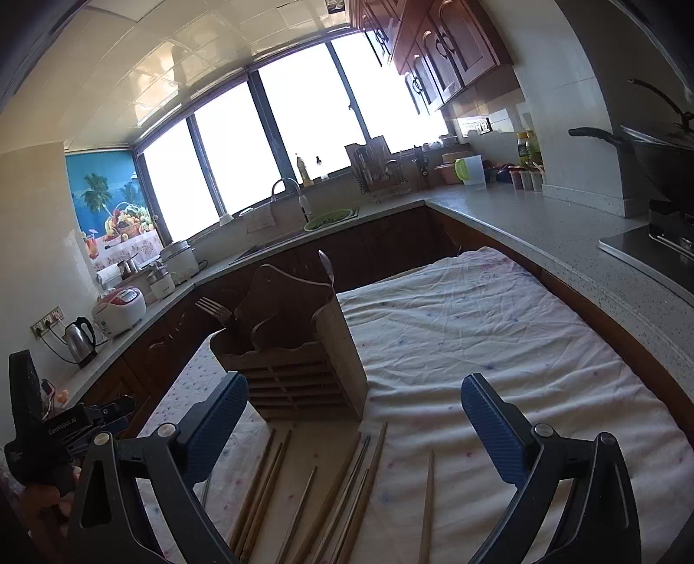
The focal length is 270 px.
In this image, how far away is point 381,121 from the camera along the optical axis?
1669mm

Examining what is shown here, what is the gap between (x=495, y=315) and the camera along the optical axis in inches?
14.10

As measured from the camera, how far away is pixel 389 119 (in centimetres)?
165.4

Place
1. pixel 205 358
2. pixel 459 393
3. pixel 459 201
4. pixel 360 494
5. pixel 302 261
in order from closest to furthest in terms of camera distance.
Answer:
pixel 360 494 < pixel 459 393 < pixel 205 358 < pixel 459 201 < pixel 302 261

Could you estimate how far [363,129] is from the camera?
66.68 inches

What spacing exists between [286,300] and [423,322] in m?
0.222

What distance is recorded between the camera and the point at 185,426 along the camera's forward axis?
6.6 cm

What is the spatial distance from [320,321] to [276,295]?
8.5 cm

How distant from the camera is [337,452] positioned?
0.250 meters

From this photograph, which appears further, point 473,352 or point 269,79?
point 269,79

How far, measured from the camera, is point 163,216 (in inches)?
77.66

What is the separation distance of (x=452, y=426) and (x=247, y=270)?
1386 mm

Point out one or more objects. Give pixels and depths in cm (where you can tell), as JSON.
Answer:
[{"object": "kettle", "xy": [80, 339]}, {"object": "fork", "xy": [213, 308], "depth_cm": 30.0}, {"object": "grey counter", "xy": [564, 234], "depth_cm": 38.8}, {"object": "spoon", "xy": [326, 265]}, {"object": "sink", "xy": [330, 219]}, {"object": "wooden utensil holder", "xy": [299, 373], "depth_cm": 26.1}]

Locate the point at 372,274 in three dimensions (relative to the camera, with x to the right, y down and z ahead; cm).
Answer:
(10.3, -12.2, 139.0)

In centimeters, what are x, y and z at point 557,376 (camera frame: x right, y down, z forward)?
(22.4, 8.6, 22.0)

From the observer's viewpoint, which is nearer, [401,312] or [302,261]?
[401,312]

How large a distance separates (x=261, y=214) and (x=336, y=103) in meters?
1.026

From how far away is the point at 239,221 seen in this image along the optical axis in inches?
72.44
